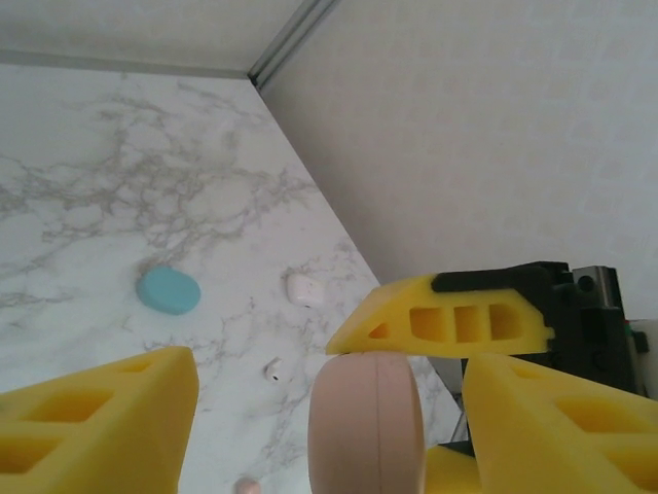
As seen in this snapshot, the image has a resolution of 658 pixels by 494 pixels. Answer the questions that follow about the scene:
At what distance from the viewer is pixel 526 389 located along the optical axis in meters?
0.070

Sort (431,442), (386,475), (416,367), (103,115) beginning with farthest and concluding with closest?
(416,367) > (431,442) > (103,115) > (386,475)

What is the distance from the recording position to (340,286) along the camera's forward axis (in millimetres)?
629

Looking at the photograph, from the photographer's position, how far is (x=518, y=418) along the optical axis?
6.7cm

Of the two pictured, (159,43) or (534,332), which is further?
(159,43)

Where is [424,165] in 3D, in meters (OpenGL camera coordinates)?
(0.164, 0.137, -0.678)

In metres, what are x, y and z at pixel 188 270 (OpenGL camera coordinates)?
(-0.156, -0.027, -0.453)

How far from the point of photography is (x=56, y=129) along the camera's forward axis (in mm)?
420

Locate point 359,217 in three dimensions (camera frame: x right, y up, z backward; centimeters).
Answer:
(6.2, 5.4, -76.8)

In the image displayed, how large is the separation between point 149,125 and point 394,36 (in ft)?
1.327

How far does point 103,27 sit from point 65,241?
0.287 meters

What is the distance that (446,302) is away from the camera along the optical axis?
0.393 ft

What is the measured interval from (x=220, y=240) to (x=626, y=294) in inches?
22.97

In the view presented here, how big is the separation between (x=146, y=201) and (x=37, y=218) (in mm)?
112

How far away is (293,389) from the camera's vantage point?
0.474m

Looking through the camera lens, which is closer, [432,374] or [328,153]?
[432,374]

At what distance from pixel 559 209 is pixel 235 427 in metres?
0.535

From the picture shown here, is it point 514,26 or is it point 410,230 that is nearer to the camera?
point 514,26

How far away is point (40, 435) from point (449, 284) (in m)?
0.100

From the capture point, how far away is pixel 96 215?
406 mm

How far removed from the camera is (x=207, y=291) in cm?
45.6

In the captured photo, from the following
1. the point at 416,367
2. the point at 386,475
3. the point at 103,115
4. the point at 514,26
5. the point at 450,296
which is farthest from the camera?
the point at 416,367

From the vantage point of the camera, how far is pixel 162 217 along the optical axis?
0.461 metres
